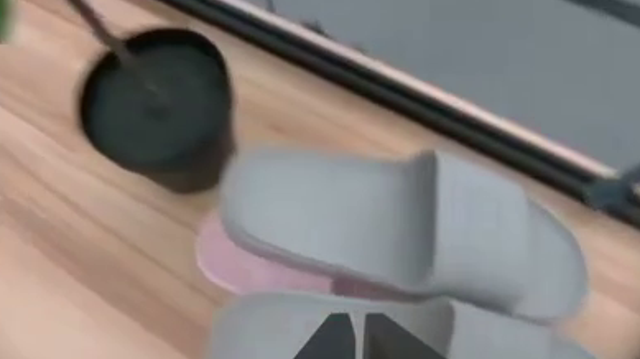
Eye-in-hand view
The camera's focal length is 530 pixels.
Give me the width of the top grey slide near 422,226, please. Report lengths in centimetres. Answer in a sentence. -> The physical width of the top grey slide near 422,226 comes out to 9.7 centimetres.
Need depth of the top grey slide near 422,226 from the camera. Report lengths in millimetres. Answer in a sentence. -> Relative to the camera, the top grey slide near 422,226 sits at a depth of 351 millimetres.
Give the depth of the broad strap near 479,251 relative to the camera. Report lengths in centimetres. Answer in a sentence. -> The depth of the broad strap near 479,251 is 34.0 centimetres.
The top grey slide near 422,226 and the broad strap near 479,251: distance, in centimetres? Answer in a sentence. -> Measured in 3D, the distance from the top grey slide near 422,226 to the broad strap near 479,251 is 4.0 centimetres.
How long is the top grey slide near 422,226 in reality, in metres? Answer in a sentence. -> Physically, the top grey slide near 422,226 is about 0.259 metres in length.
